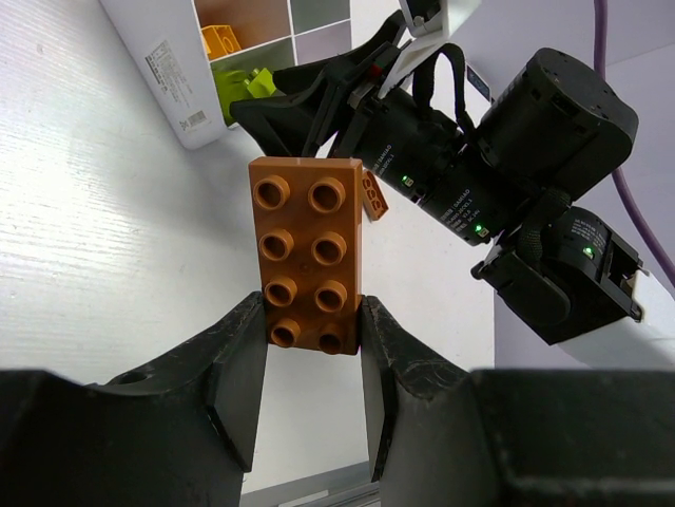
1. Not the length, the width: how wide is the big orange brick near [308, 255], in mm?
31 millimeters
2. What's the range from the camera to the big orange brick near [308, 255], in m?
It's 0.127 meters away.
